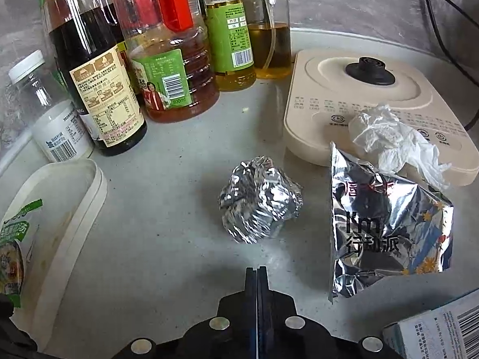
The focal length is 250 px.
What's the grasp width for the shiny foil wrapper @ (258,198)?
approx. 4.3 cm
The white tissue @ (389,143) is how far from the camera?
approx. 11.4 cm
In three-dimensional space, how far apart are the shiny foil wrapper @ (258,198) and the white tissue @ (389,143)?
approx. 7.6 cm
